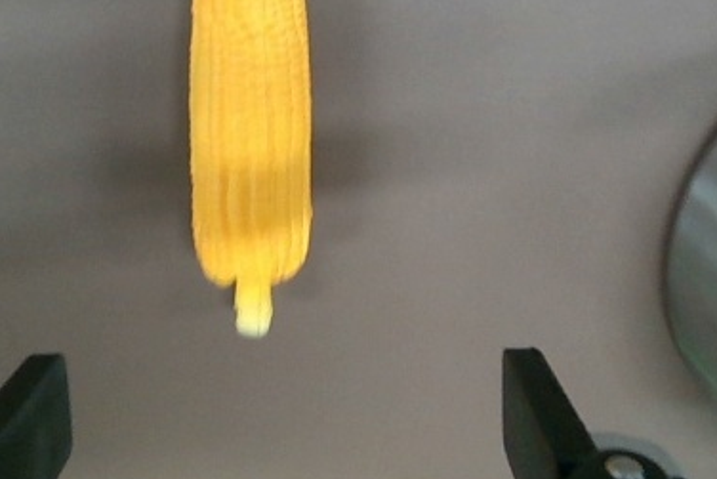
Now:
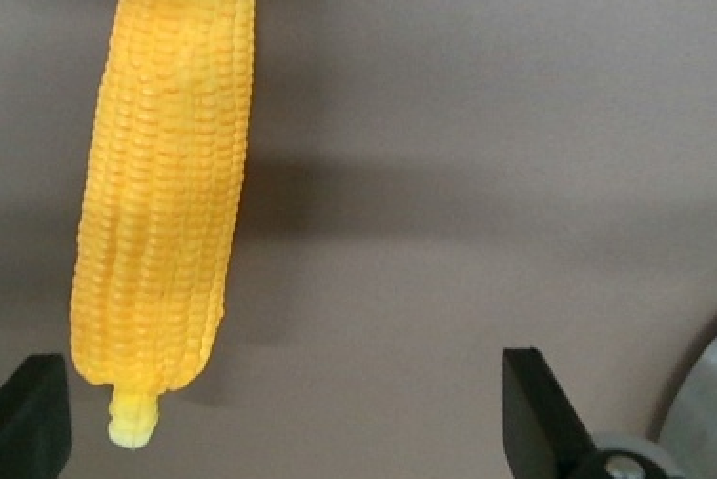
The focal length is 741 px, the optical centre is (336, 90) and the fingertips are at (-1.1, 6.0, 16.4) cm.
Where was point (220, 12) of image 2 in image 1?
out of view
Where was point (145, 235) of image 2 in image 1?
[246, 159]
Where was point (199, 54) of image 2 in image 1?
[268, 4]
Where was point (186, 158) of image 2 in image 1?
[270, 88]
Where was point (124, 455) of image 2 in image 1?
[245, 352]
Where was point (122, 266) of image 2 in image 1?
[232, 187]
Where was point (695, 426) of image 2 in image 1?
[691, 246]
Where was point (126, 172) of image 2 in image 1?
[225, 108]
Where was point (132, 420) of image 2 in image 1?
[255, 310]
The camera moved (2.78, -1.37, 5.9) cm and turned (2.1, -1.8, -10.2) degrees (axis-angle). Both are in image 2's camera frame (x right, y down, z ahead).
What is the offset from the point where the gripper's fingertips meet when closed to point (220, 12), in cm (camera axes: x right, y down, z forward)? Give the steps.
In image 1: out of view, so can't triangulate
Estimated depth ~ 21.5 cm
Right of the camera = (x - centre x) * depth / focal length = (220 - 336) * 21.5 / 741 = -3.4 cm
Down from the camera = (y - centre y) * depth / focal length = (12 - 90) * 21.5 / 741 = -2.3 cm
From the fingertips = (right, down, depth) - fingertips = (-3.4, -2.3, 21.5) - (-1.1, 6.0, 16.4) = (-2.3, -8.3, 5.1) cm
If I closed now, would that point be between the fingertips? no
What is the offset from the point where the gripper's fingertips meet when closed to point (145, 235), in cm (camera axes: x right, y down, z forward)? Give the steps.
In image 1: (246, 159)
Lens distortion: small
With the camera's turn undone = (246, 159) rotated by (-2.1, 1.8, 10.2) degrees = (256, 171)
Parallax in x = 256 - 145 = 111 px
Pixels from centre = 256 - 336 = -80 px
Depth = (focal length * move right - pixels from centre * move ahead) / parallax = (741 * 2.78 - (-80) * 5.9) / 111 = (2059.98 - (-472)) / 111 = 2531.98 / 111 = 22.8 cm
Right of the camera = (x - centre x) * depth / focal length = (145 - 336) * 22.8 / 741 = -5.9 cm
Down from the camera = (y - centre y) * depth / focal length = (235 - 90) * 22.8 / 741 = 4.5 cm
From the fingertips = (right, down, depth) - fingertips = (-5.9, 4.5, 22.8) - (-1.1, 6.0, 16.4) = (-4.8, -1.5, 6.4) cm
If I closed now, would that point be between the fingertips? no
